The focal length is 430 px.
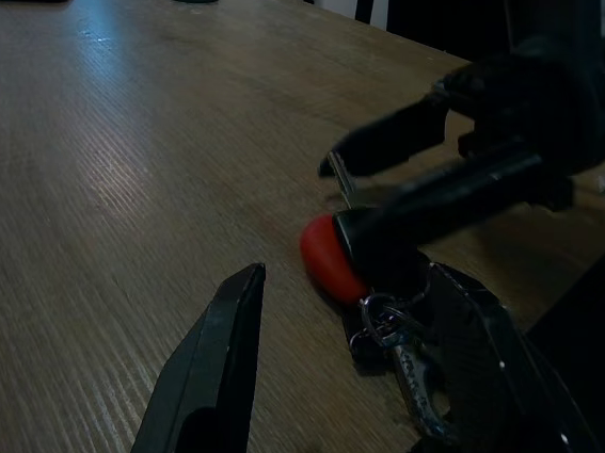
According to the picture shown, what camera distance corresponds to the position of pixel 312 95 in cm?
35.7

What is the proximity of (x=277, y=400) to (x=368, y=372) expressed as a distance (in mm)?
35

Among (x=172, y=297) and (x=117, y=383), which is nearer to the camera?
(x=117, y=383)

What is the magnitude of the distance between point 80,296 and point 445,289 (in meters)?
0.146

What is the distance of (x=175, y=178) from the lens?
0.244 m

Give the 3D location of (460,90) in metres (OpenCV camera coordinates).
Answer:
(0.073, -0.063, 0.191)

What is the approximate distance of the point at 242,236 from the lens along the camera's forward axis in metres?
0.211

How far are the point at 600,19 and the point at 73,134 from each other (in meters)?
0.290

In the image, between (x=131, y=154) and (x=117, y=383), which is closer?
(x=117, y=383)

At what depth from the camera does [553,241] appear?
0.225 meters

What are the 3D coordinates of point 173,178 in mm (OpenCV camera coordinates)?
(-73, -28, 244)

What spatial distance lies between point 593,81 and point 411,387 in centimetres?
14.0

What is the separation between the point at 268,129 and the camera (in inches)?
11.85

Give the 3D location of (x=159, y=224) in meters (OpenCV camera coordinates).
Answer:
(-0.070, -0.001, 0.212)

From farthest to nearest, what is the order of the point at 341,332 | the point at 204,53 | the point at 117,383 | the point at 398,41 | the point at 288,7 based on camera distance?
1. the point at 288,7
2. the point at 398,41
3. the point at 204,53
4. the point at 341,332
5. the point at 117,383

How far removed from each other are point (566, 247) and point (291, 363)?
0.164 m

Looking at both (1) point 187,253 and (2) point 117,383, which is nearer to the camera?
(2) point 117,383

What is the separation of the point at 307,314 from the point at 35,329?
0.342ft

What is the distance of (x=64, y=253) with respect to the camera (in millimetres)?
193

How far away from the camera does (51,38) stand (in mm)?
413

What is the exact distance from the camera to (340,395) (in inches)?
5.89

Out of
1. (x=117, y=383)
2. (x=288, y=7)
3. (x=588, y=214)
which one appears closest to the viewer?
(x=117, y=383)

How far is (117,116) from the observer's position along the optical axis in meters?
0.299
